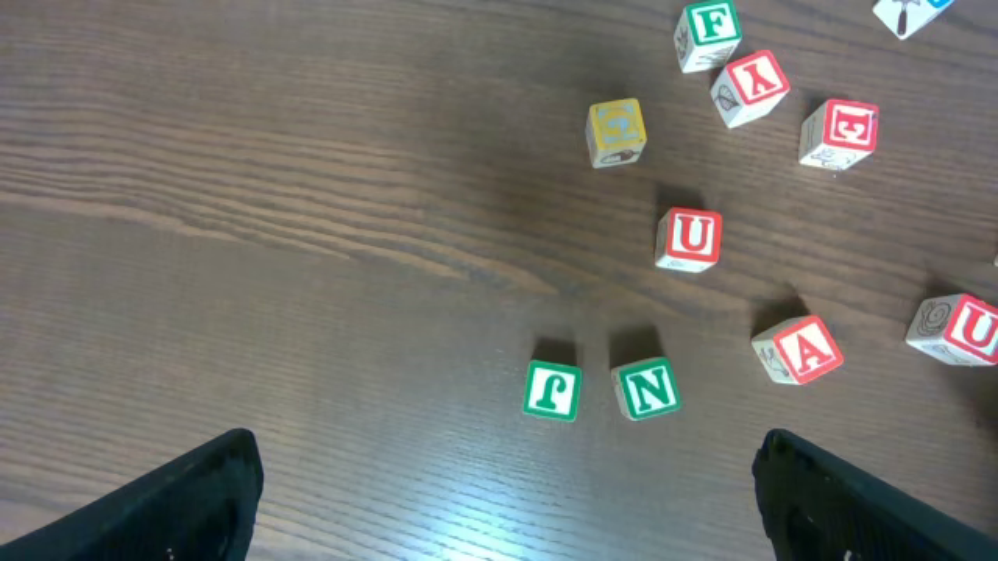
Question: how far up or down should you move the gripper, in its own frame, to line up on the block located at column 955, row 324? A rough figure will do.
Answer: 3 in down

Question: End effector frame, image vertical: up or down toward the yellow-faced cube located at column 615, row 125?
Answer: Up

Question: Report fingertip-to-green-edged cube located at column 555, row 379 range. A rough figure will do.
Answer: 8 in

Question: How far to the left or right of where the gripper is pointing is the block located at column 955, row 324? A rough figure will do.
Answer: 10 in to the right

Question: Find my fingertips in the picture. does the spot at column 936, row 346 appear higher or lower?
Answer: Higher

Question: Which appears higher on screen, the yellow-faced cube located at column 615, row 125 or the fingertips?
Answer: The yellow-faced cube located at column 615, row 125

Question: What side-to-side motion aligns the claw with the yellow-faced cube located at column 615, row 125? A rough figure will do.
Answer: 3 in to the right

